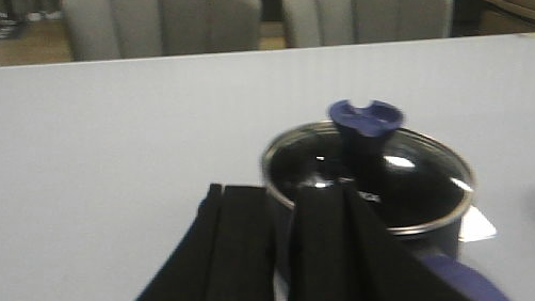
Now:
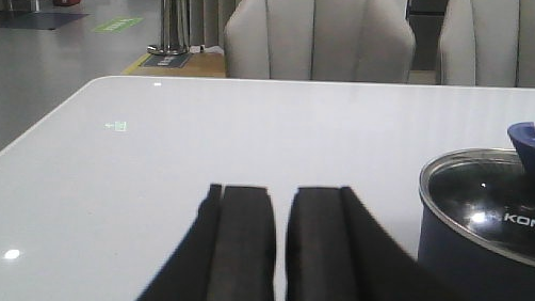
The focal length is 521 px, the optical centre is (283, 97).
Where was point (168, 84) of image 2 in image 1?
[1, 78]
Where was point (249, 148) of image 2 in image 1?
[101, 142]
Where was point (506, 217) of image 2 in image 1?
hidden
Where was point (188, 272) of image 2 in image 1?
on the gripper
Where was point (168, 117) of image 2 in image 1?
[6, 118]
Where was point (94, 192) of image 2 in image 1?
out of view
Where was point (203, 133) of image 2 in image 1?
[48, 132]
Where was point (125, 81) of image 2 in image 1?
out of view
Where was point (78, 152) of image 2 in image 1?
out of view
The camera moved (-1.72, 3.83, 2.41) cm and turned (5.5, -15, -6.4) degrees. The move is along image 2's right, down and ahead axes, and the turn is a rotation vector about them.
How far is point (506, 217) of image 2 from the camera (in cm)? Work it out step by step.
In image 1: hidden, so can't triangulate
Estimated depth ≈ 33.6 cm
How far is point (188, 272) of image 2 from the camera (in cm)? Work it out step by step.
In image 1: it moves with the camera, so can't triangulate
Estimated depth ≈ 8.3 cm
